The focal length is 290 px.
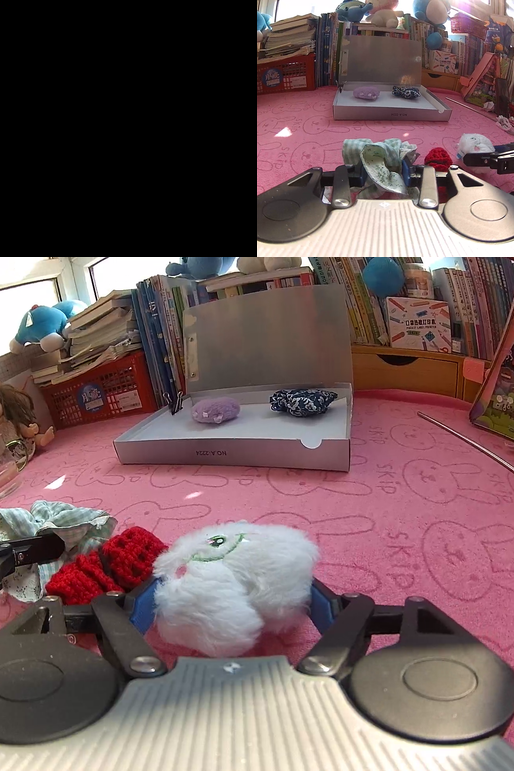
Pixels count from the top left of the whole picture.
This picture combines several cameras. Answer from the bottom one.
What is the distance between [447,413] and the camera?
38.9 centimetres

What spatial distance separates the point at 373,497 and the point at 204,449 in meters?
0.183

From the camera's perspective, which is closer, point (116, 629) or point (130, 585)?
point (116, 629)

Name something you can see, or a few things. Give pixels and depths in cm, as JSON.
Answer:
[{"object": "white plush", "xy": [232, 573], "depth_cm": 12.0}]

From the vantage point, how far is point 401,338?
401mm

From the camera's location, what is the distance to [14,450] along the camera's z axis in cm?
46.4

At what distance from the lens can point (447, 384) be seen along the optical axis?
409 mm

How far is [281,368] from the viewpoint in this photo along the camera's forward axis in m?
0.467

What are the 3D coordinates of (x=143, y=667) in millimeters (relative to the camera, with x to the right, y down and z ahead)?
(-24, 34, 54)

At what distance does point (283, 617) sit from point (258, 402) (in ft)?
1.443

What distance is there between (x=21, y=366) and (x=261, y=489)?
80.1 centimetres

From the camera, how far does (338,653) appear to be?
63 mm

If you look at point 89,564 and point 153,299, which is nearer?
point 89,564

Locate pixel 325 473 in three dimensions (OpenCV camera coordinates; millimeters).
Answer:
(68, -40, 286)

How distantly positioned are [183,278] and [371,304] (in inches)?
15.32

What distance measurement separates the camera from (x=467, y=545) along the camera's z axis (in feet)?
0.603

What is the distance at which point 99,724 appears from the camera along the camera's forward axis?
0.035 m

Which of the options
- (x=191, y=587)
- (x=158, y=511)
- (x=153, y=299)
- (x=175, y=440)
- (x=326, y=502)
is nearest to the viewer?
(x=191, y=587)
